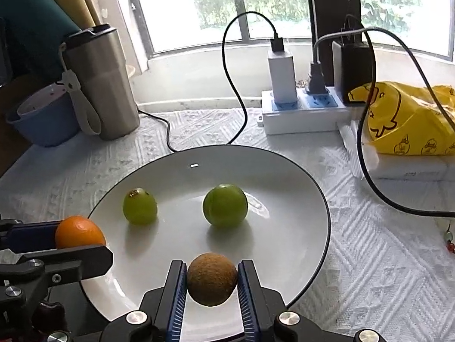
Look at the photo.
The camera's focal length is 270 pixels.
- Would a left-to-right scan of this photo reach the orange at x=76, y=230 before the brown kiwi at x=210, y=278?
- Yes
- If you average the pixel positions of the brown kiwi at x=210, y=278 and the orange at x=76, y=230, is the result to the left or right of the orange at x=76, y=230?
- Right
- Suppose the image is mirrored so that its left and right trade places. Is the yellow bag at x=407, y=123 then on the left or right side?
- Left
